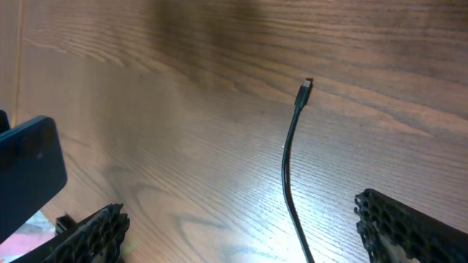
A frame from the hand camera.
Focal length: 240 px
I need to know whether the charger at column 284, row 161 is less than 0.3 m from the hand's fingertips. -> yes
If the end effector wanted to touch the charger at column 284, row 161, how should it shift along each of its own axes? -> right: 0.060 m, then down: 0.075 m, then forward: 0.163 m
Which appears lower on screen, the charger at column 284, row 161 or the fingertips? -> the fingertips
